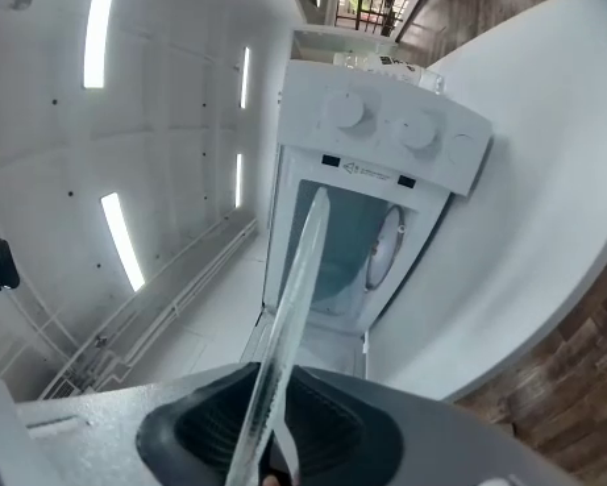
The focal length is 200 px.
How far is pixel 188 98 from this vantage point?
289.2 cm

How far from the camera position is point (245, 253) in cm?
482.0

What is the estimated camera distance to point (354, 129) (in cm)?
19.1

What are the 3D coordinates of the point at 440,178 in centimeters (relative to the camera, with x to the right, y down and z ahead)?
(15.0, -7.3, 19.9)

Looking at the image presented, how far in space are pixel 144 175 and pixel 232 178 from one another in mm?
2869

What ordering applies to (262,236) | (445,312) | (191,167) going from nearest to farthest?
(445,312), (191,167), (262,236)

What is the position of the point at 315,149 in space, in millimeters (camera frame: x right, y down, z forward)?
(15, -103, 213)

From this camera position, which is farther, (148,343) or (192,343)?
(192,343)

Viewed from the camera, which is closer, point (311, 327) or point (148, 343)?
point (311, 327)

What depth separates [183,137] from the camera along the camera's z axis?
3112 mm

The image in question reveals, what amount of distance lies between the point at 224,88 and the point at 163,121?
6.532 ft

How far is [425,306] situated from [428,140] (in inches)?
7.63

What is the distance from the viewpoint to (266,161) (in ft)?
16.138

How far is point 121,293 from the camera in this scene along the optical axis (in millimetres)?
2290

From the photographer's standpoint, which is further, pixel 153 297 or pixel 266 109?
pixel 266 109

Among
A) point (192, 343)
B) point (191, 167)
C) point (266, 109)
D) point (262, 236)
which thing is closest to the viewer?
point (192, 343)

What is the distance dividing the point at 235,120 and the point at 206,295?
4.286 m

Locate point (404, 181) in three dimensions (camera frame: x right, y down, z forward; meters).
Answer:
(0.126, -0.078, 0.238)

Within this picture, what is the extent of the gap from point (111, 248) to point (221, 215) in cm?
339.5

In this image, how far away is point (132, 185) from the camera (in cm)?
225.5

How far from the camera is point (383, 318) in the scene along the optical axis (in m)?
0.351

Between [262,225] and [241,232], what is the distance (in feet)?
3.479

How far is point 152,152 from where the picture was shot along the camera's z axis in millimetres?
2477
